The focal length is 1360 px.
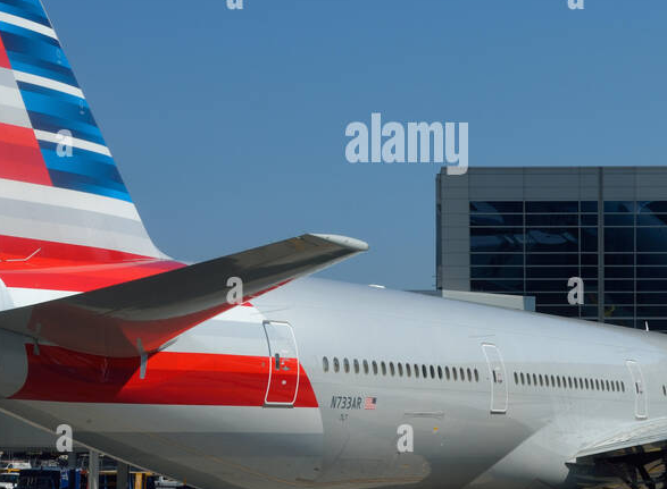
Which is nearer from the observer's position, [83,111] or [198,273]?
[198,273]

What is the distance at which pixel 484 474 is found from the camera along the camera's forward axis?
65.5ft

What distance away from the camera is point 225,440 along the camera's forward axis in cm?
1410

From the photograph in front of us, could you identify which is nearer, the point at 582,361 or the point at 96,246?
the point at 96,246

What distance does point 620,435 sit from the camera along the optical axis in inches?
925

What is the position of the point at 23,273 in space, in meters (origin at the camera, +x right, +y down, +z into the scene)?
(-2.82, 0.26, 12.59)

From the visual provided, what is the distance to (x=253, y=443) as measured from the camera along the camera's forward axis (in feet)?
47.5

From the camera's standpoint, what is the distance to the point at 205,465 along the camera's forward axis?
14.1 m

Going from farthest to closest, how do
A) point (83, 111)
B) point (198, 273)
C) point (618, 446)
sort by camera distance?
point (618, 446)
point (83, 111)
point (198, 273)

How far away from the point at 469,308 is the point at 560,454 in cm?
284

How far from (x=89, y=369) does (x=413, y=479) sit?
658cm

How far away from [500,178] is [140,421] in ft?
133

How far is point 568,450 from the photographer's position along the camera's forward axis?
2160cm

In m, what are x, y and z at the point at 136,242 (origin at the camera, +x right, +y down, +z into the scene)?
(-2.00, -0.03, 14.07)

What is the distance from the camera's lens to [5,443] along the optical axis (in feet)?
150

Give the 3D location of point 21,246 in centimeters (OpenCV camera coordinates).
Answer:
(-294, 2, 1303)

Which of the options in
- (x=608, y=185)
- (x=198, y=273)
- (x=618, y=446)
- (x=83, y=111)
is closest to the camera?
(x=198, y=273)

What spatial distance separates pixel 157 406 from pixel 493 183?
1588 inches

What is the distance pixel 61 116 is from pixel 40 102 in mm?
285

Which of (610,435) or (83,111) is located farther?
(610,435)

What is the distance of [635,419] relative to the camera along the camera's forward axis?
24366 mm

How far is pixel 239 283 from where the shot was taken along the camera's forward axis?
36.6 feet

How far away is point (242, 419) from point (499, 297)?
2128cm
